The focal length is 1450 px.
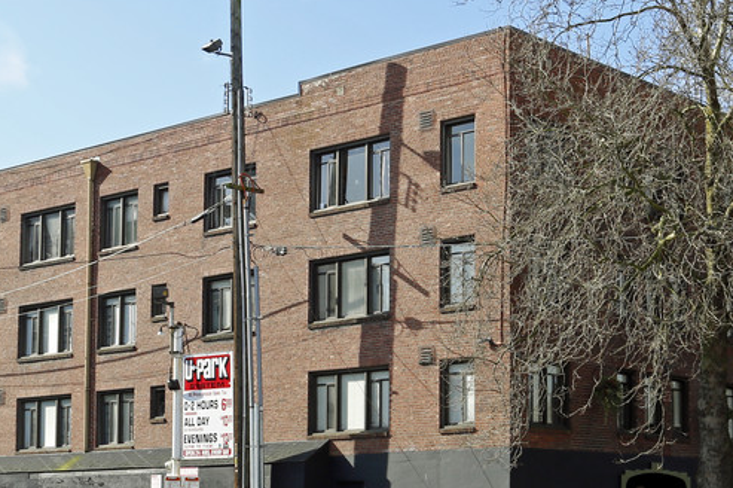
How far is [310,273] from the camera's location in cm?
3712

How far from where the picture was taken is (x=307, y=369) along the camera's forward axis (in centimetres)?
3685

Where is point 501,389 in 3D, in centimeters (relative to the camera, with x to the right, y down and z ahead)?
(293, 314, 3128)

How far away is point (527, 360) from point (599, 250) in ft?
8.91

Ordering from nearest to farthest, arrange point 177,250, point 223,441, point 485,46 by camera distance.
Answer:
point 223,441
point 485,46
point 177,250

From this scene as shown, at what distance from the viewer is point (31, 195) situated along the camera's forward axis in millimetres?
46487

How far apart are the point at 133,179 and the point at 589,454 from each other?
16.5m

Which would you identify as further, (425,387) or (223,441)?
(425,387)

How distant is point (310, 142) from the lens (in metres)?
37.5

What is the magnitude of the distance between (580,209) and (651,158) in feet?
5.90

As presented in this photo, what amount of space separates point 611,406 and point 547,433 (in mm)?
2193

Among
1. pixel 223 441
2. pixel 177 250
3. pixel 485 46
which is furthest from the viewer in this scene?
pixel 177 250

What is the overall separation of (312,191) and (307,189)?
6.2 inches

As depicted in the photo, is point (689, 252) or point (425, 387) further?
point (425, 387)

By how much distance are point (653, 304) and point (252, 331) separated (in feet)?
30.9

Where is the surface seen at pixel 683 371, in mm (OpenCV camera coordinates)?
(8448, 3391, 38322)

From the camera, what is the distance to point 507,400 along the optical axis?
30.5 metres

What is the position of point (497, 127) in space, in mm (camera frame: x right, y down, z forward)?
(2973, -2649, 32904)

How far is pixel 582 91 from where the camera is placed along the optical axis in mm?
32588

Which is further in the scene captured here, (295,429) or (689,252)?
(295,429)

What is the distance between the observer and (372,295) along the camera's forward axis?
3563 cm

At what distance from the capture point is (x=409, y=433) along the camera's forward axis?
3409 centimetres

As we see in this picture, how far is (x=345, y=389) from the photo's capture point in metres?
36.2
